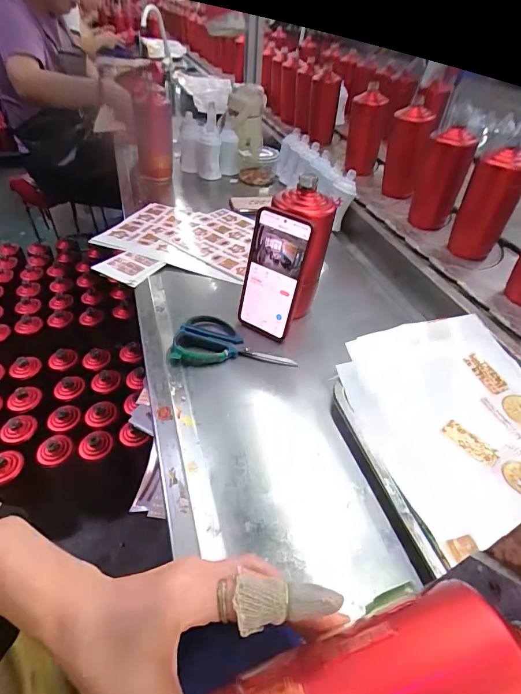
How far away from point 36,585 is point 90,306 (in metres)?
1.11

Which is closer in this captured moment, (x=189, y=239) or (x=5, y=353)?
(x=189, y=239)

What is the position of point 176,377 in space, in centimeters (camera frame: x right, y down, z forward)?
(-10.4, 3.8, 47.7)

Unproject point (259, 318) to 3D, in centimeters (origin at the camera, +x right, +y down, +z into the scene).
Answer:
(-0.1, -4.0, 54.7)

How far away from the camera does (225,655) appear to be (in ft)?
0.73

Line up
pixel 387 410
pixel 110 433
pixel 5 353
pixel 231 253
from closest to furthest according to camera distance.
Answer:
1. pixel 387 410
2. pixel 231 253
3. pixel 110 433
4. pixel 5 353

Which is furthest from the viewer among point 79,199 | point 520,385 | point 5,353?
point 79,199

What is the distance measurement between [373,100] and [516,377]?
0.78 meters

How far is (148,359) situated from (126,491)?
549 mm

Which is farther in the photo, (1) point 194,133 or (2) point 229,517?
(1) point 194,133

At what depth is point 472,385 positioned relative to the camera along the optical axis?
487 millimetres

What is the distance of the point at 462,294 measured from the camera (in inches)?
25.01

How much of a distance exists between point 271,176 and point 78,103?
67.6 centimetres

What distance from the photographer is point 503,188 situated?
0.64 meters

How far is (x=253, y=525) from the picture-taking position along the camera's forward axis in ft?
1.17

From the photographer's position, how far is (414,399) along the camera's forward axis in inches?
18.15

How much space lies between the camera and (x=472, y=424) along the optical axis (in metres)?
0.45

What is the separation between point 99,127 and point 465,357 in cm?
133.7

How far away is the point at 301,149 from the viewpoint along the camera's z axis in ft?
3.40

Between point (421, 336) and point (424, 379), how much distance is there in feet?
0.24

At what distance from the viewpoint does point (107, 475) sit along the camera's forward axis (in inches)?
35.60

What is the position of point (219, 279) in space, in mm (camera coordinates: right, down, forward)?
(-70, -117, 662)

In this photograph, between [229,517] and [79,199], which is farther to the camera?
[79,199]
